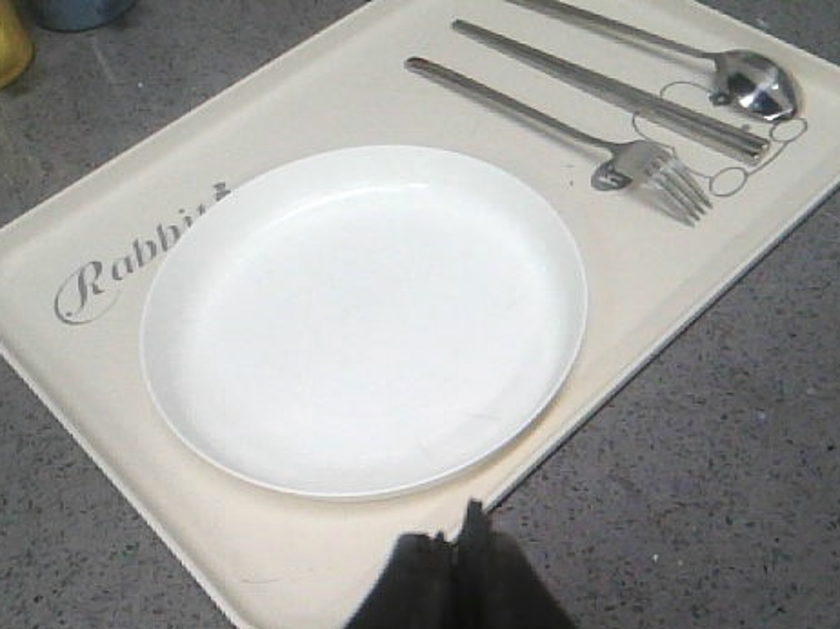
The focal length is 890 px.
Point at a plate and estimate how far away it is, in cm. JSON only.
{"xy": [368, 319], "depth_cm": 38.3}
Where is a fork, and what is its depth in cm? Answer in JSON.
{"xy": [642, 162], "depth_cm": 42.4}
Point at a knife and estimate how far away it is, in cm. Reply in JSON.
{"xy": [731, 140], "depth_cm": 42.6}
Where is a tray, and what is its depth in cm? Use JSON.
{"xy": [51, 289], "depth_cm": 41.2}
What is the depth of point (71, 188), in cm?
43.3
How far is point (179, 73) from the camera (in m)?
0.502
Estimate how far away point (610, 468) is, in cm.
33.7
